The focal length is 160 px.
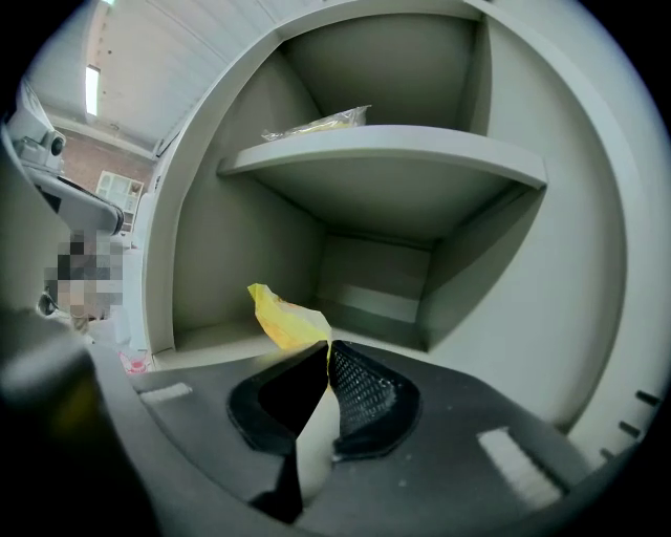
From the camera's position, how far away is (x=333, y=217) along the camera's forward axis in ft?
1.120

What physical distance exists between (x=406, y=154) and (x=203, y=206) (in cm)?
19.9

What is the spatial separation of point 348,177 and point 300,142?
6.1 centimetres

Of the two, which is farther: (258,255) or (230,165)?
(258,255)

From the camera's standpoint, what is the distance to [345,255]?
0.445 metres

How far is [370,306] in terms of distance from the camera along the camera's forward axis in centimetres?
41.5

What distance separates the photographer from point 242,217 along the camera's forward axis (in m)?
0.195

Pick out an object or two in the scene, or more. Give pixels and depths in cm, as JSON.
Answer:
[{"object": "packet", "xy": [282, 321], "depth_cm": 12.7}]

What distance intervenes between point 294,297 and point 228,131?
1.083ft

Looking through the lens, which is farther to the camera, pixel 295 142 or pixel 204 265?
pixel 204 265

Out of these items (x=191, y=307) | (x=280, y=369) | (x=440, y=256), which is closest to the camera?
(x=280, y=369)

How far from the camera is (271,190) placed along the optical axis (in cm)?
22.7

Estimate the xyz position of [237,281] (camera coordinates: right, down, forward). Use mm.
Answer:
(-140, 25, 212)

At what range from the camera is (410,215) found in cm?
21.2

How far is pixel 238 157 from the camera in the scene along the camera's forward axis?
12.6cm

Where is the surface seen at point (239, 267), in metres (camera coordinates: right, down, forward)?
(-0.136, 0.005, 0.211)

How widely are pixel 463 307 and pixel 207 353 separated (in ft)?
0.928

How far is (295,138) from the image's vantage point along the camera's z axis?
0.103 m
